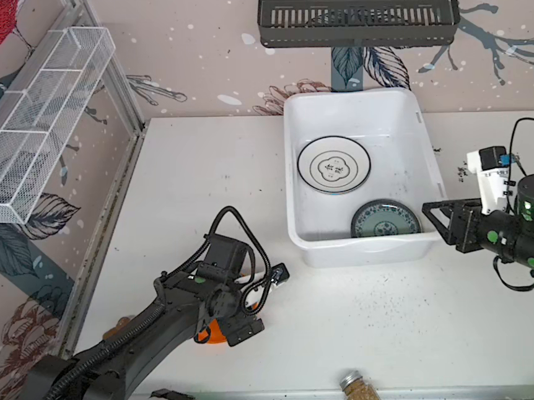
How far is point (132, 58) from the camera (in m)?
1.110
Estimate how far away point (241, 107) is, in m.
1.248
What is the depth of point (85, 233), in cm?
105.9
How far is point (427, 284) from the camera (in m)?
0.941
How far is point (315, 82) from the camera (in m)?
1.196
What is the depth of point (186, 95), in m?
1.222
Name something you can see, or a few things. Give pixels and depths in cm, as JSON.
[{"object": "white plate green rim", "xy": [328, 164], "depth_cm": 111.1}, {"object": "teal patterned plate", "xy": [381, 217], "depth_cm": 101.9}]
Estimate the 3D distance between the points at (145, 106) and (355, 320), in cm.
80.8
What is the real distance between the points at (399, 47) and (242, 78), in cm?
41.3
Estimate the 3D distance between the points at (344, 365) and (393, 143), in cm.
55.8
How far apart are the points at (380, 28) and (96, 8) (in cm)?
64.2
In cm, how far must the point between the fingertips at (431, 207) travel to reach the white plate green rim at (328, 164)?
43.9
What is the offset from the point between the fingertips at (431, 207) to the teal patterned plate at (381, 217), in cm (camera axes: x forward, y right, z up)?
31.1, -4.1, -5.7
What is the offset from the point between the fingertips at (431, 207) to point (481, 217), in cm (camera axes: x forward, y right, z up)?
-9.2, 4.8, -0.4
